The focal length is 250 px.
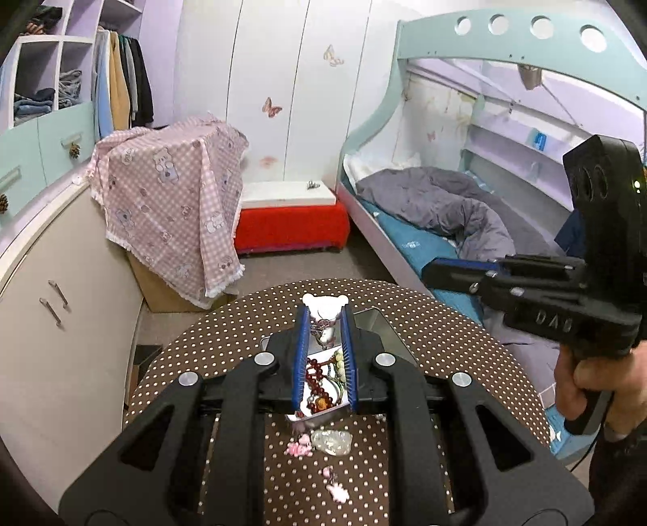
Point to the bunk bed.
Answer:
[525,36]

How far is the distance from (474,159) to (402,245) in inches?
55.72

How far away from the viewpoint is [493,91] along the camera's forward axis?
135.3 cm

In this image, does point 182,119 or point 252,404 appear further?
point 182,119

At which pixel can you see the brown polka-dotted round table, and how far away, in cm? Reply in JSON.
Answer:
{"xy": [445, 323], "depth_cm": 35.7}

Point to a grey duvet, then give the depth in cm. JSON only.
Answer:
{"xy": [437, 211], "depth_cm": 115.0}

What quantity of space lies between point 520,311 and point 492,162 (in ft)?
6.587

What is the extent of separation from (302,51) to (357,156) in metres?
0.803

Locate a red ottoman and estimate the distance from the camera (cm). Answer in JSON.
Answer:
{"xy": [291, 230], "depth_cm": 145.6}

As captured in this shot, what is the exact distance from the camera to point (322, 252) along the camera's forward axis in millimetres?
1654

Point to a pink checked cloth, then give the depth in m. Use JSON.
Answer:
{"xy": [170, 206], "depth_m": 0.774}

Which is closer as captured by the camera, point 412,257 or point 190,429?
point 190,429

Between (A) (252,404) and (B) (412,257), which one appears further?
(B) (412,257)

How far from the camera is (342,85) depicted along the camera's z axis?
1334 mm

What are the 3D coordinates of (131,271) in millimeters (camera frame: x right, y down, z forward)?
(-893, 97, 896)

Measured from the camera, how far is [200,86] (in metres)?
1.092

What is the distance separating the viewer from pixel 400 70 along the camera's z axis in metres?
1.306

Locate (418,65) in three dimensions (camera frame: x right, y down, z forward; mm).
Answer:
(644, -1275, 1288)

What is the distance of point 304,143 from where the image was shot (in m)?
1.510

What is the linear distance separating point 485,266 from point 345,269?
4.613 ft

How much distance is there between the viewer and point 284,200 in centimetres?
138.2

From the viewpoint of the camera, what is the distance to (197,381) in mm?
63
